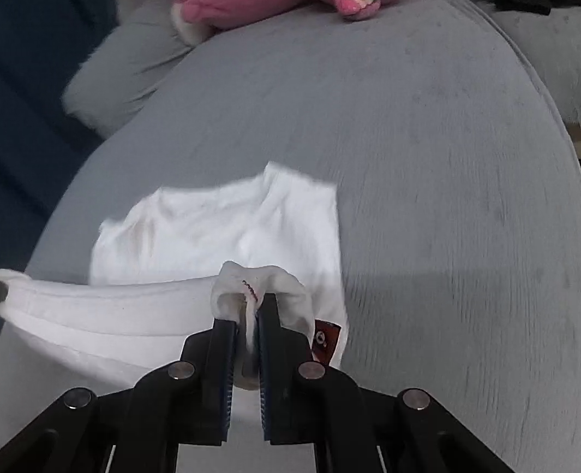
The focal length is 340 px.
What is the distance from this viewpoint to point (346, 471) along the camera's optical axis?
0.05 meters

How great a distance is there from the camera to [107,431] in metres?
0.06

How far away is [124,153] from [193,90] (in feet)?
0.55

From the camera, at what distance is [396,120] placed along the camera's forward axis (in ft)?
1.14

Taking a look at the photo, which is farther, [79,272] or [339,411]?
[79,272]

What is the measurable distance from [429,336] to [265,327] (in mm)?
171

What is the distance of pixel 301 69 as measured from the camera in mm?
467

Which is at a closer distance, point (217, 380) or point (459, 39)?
point (217, 380)

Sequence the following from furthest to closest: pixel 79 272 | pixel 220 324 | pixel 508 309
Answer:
pixel 79 272
pixel 508 309
pixel 220 324

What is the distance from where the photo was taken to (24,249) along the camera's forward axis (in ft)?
1.69

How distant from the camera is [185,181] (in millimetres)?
403

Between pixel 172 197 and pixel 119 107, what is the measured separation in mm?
364

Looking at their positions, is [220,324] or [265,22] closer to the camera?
[220,324]

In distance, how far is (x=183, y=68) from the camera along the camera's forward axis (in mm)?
631

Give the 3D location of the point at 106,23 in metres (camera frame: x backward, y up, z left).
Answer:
(-0.620, 0.532, 0.444)

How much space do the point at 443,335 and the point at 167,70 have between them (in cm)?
70.9

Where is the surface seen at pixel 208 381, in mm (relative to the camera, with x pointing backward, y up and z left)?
(-77, -37, 19)

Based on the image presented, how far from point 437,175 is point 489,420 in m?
0.22

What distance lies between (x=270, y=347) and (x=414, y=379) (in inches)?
6.59

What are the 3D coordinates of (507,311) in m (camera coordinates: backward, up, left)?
(-0.211, -0.058, -0.165)

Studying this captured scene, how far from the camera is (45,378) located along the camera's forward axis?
11.81 inches

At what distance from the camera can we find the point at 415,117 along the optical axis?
342 millimetres

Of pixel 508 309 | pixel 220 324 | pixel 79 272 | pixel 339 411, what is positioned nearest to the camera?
pixel 339 411
